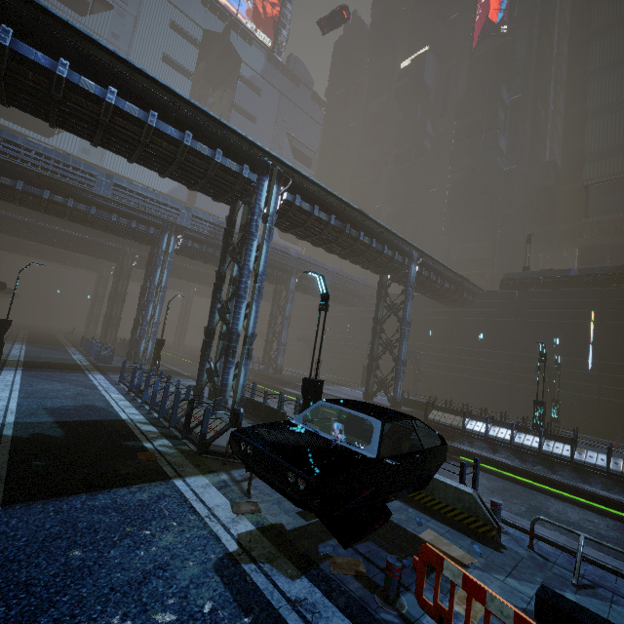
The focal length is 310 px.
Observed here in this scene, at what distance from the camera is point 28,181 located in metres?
20.5

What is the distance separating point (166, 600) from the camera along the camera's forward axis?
3.94 m

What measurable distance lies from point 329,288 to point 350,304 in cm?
519

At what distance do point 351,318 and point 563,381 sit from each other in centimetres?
2462

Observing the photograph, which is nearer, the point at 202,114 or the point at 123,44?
the point at 202,114

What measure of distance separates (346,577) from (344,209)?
17.2 meters

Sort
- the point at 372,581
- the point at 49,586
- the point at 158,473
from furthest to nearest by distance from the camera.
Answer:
the point at 158,473
the point at 372,581
the point at 49,586

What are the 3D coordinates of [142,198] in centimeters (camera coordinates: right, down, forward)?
(-1333, -895, 2458)

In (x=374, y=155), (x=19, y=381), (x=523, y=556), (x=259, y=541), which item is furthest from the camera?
(x=374, y=155)

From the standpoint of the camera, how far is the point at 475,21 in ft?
180

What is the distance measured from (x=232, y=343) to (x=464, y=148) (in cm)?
5275

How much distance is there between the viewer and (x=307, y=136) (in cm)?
6944

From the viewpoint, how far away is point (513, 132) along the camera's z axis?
1896 inches

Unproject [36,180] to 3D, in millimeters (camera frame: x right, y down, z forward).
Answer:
(-18208, -8669, 20625)

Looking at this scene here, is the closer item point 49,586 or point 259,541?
point 49,586

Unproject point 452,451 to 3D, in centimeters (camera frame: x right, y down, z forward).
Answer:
(733, 728, 1623)

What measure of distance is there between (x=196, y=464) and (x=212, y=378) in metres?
6.88

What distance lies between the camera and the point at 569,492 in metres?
12.7

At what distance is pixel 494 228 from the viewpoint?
46812 millimetres

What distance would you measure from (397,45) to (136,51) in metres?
55.1

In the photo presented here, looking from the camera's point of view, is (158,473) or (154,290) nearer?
(158,473)

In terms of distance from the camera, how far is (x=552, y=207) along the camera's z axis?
46406mm

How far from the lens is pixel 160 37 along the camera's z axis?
49062mm
